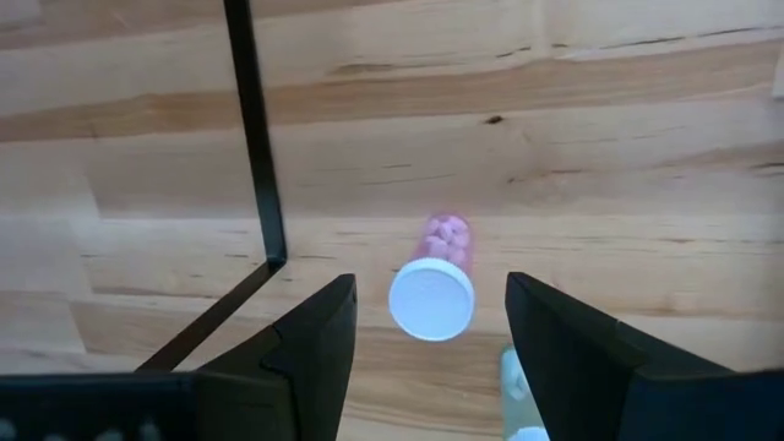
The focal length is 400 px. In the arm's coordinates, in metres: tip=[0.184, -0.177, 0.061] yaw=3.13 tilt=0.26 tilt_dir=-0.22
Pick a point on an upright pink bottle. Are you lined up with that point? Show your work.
Upright pink bottle: at (431, 290)
Where the gripper would land: (445, 271)
Error right in the image ~ -0.004 m
Error up in the image ~ -0.007 m
Image right, in the arm's axes = (cos(yaw), sin(yaw)) = (cos(3.13), sin(3.13)) = (-1.000, 0.012)
Image up, in the arm's axes = (-sin(yaw), cos(yaw)) = (-0.012, -1.000)
Move = error right * image right + error up * image up = -0.004 * (-1.000, 0.012) + (-0.007) * (-0.012, -1.000) = (0.004, 0.007) m
New position = tip + move = (0.184, -0.177) + (0.004, 0.007) = (0.188, -0.170) m
Length of the move = sqrt(0.004**2 + 0.007**2) = 0.008 m
Lined up (within 0.02 m)? 0.008 < 0.02, so yes
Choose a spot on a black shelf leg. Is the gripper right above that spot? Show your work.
Black shelf leg: at (256, 159)
Where the gripper would land: (445, 271)
Error right in the image ~ -0.098 m
Error up in the image ~ 0.022 m
Image right, in the arm's axes = (cos(yaw), sin(yaw)) = (cos(3.13), sin(3.13)) = (-1.000, 0.012)
Image up, in the arm's axes = (-sin(yaw), cos(yaw)) = (-0.012, -1.000)
Move = error right * image right + error up * image up = -0.098 * (-1.000, 0.012) + 0.022 * (-0.012, -1.000) = (0.098, -0.023) m
New position = tip + move = (0.184, -0.177) + (0.098, -0.023) = (0.282, -0.200) m
Length of the move = sqrt(0.098**2 + (-0.023)**2) = 0.101 m
Lined up (within 0.02 m)? 0.101 >= 0.02, so no
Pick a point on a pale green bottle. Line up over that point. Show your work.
Pale green bottle: at (518, 391)
Where the gripper would land: (445, 271)
Error right in the image ~ 0.029 m
Error up in the image ~ -0.072 m
Image right, in the arm's axes = (cos(yaw), sin(yaw)) = (cos(3.13), sin(3.13)) = (-1.000, 0.012)
Image up, in the arm's axes = (-sin(yaw), cos(yaw)) = (-0.012, -1.000)
Move = error right * image right + error up * image up = 0.029 * (-1.000, 0.012) + (-0.072) * (-0.012, -1.000) = (-0.028, 0.072) m
New position = tip + move = (0.184, -0.177) + (-0.028, 0.072) = (0.156, -0.105) m
Length of the move = sqrt((-0.028)**2 + 0.072**2) = 0.077 m
Lined up before the move (within 0.02 m)? 0.077 >= 0.02, so no
